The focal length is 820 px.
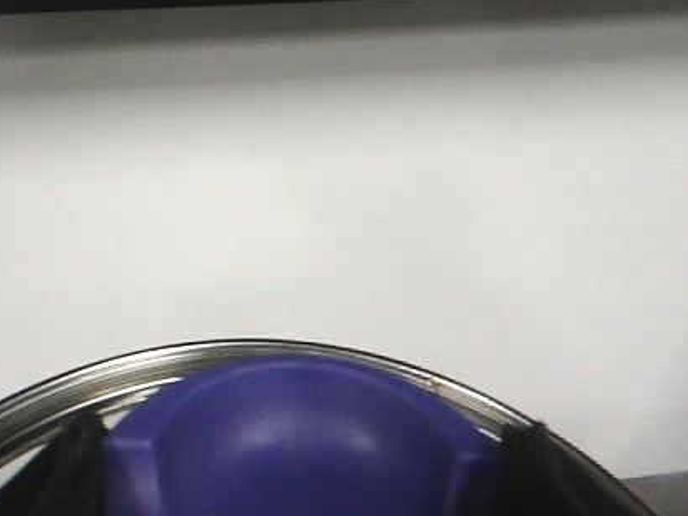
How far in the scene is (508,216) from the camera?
41.4 centimetres

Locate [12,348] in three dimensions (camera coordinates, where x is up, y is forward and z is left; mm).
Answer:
(-43, 390, 159)

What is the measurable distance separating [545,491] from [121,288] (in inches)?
12.46

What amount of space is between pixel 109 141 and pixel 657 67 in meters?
0.255

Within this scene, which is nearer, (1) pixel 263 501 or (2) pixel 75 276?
(1) pixel 263 501

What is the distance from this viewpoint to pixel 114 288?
38.7 cm

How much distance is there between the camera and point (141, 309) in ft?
1.297

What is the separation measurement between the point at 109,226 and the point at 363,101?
12.9cm

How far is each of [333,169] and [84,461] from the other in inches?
11.53

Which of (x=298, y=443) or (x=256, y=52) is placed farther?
(x=256, y=52)

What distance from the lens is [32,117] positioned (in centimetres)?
34.2

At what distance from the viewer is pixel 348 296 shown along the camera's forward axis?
416 millimetres

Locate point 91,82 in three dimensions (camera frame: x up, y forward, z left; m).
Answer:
(0.073, 0.341, 0.106)

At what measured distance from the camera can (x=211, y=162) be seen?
0.368m

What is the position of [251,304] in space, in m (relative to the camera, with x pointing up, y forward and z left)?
(-0.023, 0.407, 0.046)

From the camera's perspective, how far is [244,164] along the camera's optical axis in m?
0.372

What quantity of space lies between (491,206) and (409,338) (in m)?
0.082

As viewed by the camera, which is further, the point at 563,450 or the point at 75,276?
the point at 75,276

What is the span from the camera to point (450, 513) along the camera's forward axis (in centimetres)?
11.3

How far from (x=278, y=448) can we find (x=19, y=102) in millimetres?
270

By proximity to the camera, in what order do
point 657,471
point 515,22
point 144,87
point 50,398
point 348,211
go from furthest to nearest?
1. point 657,471
2. point 348,211
3. point 515,22
4. point 144,87
5. point 50,398

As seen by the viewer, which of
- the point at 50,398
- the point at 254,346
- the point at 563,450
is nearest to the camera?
the point at 563,450

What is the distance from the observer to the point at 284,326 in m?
0.417
